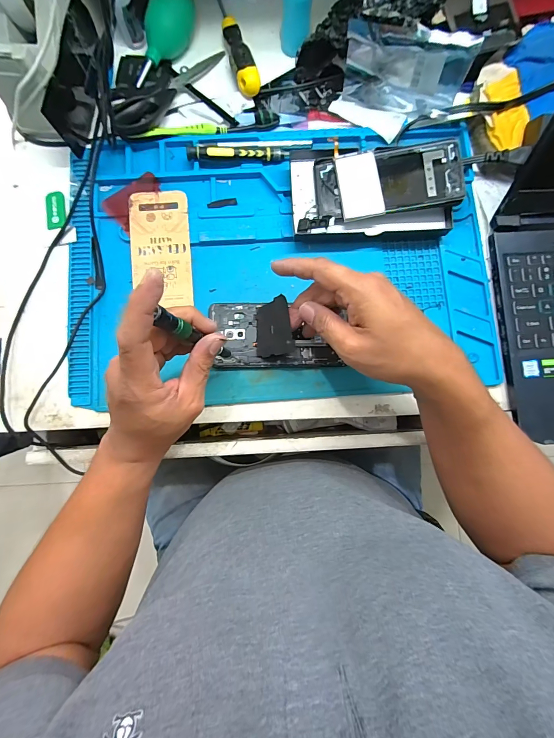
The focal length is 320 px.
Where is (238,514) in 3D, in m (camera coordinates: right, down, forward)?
(-0.036, 0.138, 0.304)

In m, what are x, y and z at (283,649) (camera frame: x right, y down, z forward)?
(0.004, 0.165, 0.189)

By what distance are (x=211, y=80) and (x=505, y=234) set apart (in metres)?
0.404

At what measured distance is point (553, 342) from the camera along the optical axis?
354mm

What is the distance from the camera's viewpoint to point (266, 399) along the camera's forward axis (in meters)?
0.359

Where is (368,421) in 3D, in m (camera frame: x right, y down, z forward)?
(0.117, 0.067, 0.411)

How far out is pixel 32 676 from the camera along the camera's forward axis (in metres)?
0.242

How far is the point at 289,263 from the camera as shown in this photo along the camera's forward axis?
285 mm

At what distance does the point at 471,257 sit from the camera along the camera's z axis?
1.240ft

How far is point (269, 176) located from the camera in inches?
15.06

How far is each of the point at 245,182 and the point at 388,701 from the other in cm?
46.2

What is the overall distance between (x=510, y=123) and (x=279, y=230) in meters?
0.297

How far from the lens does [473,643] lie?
185mm

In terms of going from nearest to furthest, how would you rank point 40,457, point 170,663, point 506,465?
point 170,663
point 506,465
point 40,457

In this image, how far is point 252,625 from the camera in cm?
20.5

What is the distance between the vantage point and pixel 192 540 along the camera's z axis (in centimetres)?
30.6

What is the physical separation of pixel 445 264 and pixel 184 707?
0.440 meters

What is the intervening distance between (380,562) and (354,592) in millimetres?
35

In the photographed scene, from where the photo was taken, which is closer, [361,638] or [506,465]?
[361,638]

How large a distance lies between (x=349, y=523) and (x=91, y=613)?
254 mm

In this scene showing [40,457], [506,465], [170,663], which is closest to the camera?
[170,663]

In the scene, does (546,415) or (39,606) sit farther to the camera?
(546,415)
